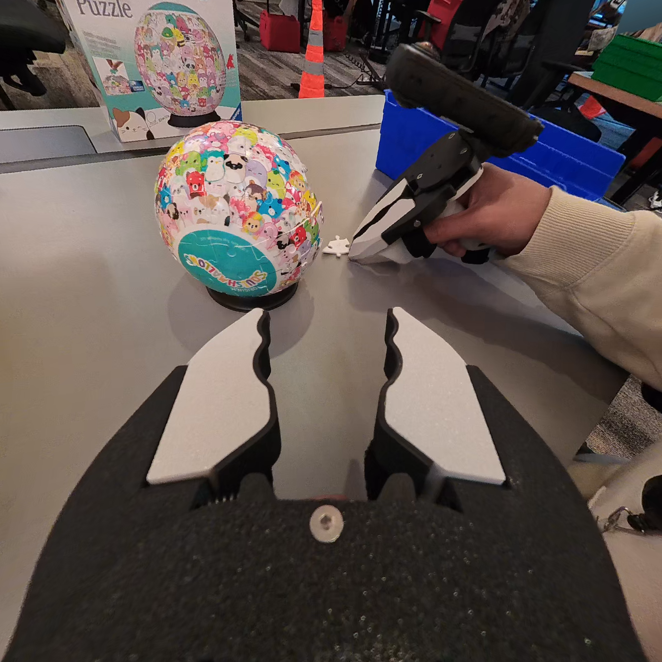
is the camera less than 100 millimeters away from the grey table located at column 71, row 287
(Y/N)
N
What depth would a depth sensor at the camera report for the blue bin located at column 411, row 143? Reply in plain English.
Roughly 400 millimeters from the viewpoint.
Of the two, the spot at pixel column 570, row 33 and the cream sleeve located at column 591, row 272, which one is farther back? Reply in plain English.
That would be the spot at pixel column 570, row 33.
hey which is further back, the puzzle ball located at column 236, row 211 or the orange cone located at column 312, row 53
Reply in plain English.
The orange cone is the more distant one.
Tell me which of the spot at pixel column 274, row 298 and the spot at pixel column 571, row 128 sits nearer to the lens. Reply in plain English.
It looks like the spot at pixel column 274, row 298 is nearer.
